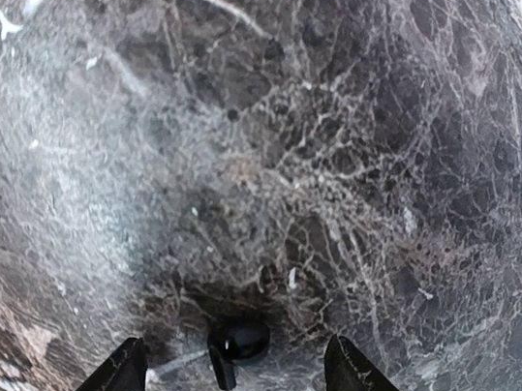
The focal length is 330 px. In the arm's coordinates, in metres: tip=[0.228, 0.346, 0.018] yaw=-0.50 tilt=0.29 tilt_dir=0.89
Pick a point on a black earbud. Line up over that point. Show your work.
Black earbud: pixel (238, 342)
Where the gripper would land: (235, 355)
Gap right in the picture ≈ 0.001 m
Gap up in the picture ≈ 0.005 m
Picture right, in the arm's axes = (cos(yaw), sin(yaw)) = (cos(-0.50), sin(-0.50)) = (0.878, -0.479)
Picture up, in the arm's axes = (-sin(yaw), cos(yaw)) = (0.479, 0.878)
Move = gap right * picture right + gap up * picture up = 0.001 * (0.878, -0.479) + 0.005 * (0.479, 0.878) = (0.003, 0.004) m
New position = tip + move = (0.228, 0.346) + (0.003, 0.004) = (0.231, 0.350) m
Length of the move = sqrt(0.003^2 + 0.004^2) = 0.005 m
Lined up already (within 0.02 m)? 0.005 < 0.02, so yes
